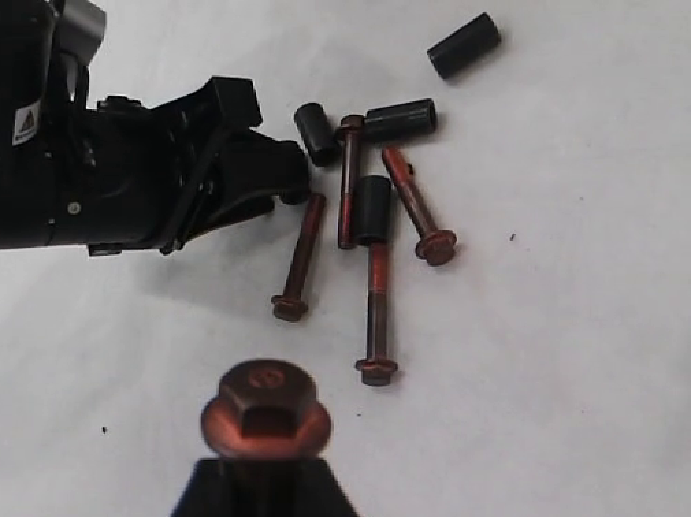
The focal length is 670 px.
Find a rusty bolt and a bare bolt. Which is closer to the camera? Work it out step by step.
Rusty bolt: at (267, 416), depth ~ 9.6 cm
Bare bolt: at (376, 369), depth ~ 31.9 cm
Depths: 9.6 < 31.9
Answer: rusty bolt
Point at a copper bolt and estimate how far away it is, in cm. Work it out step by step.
Pixel: (349, 133)
Endpoints: (341, 247), (351, 115)
Span in the image = sqrt((351 - 341)**2 + (247 - 115)**2) = 132 px
True span ~ 7.3 cm
Distance from the camera = focal length * true span / span in the image = 670 * 7.3 / 132 = 37.1 cm
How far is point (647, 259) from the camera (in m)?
0.288
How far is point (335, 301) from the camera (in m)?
0.355
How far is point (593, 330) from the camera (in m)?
0.290
